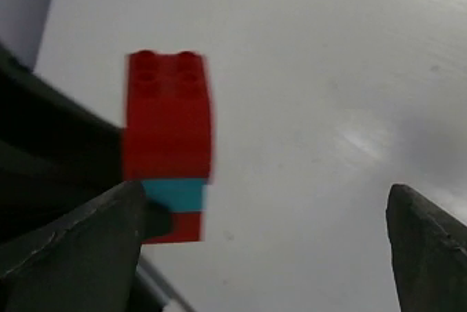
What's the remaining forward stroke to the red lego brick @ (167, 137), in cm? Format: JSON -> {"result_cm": 4.1}
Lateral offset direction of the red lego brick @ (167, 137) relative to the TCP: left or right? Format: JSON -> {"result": "left"}
